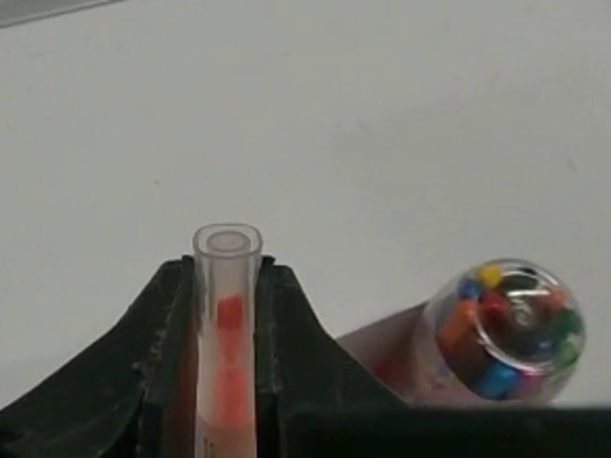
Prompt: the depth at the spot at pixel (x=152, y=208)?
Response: Looks like 17.4 in.

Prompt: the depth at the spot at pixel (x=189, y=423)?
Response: Looks like 4.8 in.

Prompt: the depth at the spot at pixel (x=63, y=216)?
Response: Looks like 16.8 in.

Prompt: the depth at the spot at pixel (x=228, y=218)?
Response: Looks like 17.7 in.

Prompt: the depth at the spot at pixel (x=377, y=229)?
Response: Looks like 18.3 in.

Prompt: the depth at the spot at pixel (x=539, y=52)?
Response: Looks like 22.3 in.

